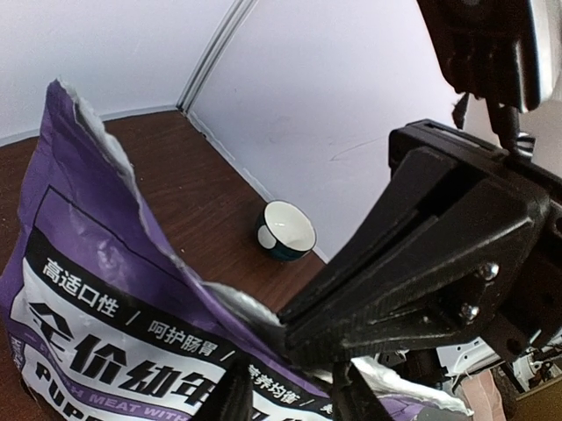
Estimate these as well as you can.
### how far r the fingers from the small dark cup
0.438 m

